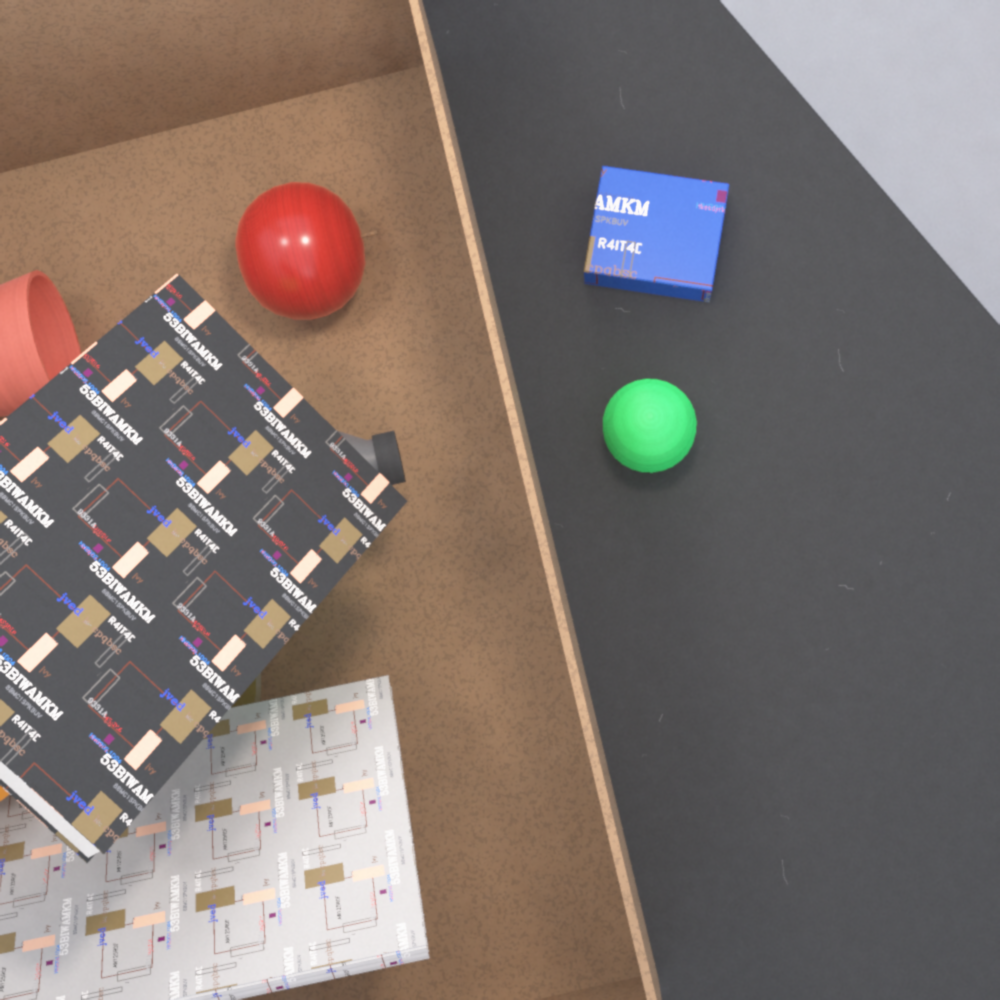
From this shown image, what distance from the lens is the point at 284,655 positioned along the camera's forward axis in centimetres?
92.6

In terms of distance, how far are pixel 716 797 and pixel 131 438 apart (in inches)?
16.18

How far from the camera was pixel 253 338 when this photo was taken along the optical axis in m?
0.958

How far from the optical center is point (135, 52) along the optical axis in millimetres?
878

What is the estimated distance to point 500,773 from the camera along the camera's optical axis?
90.4cm

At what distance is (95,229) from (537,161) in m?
0.294

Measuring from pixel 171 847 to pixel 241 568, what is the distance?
146 millimetres

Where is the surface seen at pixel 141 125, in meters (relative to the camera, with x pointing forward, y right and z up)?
(0.969, -0.234, 0.244)

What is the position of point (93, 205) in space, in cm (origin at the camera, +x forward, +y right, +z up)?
(98.1, -26.8, 19.4)

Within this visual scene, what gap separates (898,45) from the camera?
6.160ft

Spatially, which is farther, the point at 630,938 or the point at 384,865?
the point at 630,938

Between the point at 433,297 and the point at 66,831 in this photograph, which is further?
the point at 433,297

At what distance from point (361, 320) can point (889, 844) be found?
0.459 meters

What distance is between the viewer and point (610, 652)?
0.913 metres

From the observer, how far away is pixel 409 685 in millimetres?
917

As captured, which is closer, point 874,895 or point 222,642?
point 222,642

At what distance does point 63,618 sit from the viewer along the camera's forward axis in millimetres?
675
